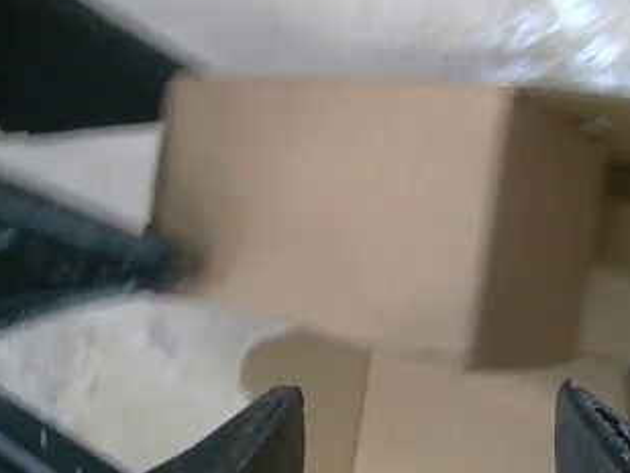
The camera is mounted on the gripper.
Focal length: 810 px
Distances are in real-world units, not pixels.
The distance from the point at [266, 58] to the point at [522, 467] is 199 millimetres.
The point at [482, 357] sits 160 millimetres from the camera.
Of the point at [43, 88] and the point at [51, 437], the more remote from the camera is the point at [51, 437].
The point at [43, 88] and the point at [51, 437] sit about 245 millimetres from each other.
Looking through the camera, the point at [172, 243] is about 202 millimetres away.
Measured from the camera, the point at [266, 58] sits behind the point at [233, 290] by 147 millimetres.
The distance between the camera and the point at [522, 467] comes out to 254 millimetres.
